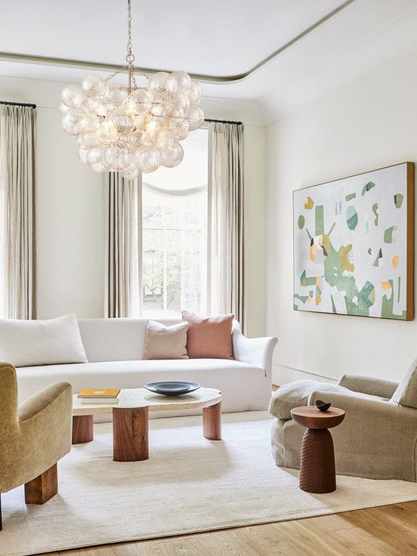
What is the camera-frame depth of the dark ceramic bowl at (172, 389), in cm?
385.4
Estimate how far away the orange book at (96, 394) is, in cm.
378.3
